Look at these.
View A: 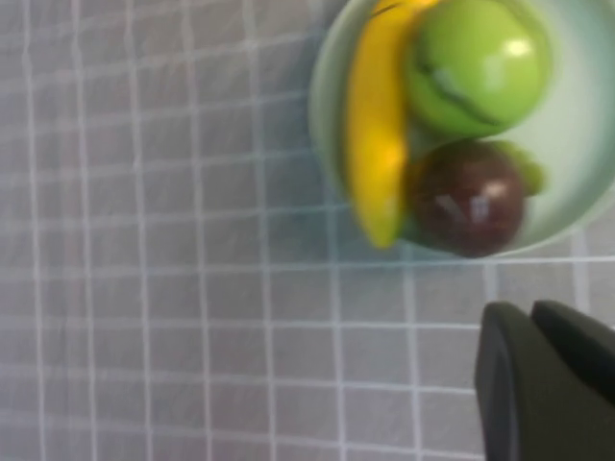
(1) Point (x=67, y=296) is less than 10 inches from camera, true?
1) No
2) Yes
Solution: 1)
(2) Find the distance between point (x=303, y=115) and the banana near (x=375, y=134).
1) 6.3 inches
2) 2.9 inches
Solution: 2)
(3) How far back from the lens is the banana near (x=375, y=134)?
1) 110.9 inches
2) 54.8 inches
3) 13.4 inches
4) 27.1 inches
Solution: 3)
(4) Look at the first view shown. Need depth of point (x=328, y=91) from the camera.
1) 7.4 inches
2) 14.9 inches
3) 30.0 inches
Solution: 2)
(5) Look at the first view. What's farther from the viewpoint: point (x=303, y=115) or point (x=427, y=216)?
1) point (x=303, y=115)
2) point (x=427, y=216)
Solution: 1)
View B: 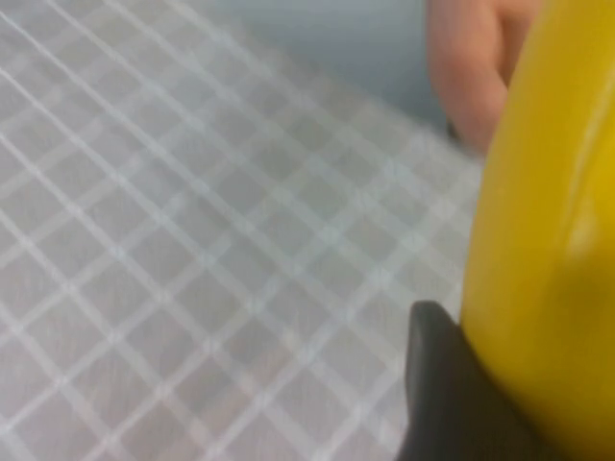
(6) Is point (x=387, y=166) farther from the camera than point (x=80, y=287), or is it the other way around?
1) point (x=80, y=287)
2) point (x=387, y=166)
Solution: 2)
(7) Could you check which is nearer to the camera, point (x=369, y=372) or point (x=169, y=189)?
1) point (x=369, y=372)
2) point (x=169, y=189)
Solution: 1)
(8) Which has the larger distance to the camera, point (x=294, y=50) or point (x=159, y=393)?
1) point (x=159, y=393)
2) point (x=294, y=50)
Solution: 2)
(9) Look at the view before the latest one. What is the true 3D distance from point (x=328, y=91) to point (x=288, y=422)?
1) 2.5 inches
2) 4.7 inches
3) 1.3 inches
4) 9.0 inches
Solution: 4)
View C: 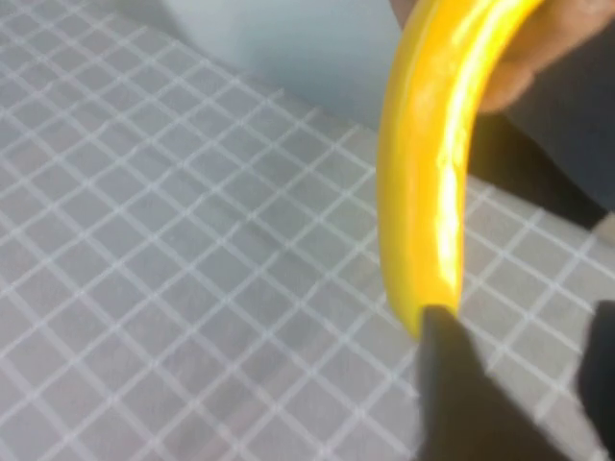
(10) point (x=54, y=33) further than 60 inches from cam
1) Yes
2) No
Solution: 2)
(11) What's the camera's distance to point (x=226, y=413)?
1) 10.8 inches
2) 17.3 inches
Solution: 2)
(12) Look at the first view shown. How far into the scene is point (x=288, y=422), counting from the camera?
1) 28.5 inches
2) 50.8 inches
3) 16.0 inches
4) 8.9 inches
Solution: 3)
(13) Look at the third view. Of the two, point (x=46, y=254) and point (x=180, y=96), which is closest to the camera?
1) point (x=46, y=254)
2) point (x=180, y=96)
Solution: 1)
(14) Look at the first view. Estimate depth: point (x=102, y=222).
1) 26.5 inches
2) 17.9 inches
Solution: 2)
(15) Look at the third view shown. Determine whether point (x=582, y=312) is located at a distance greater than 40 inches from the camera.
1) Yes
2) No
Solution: 2)
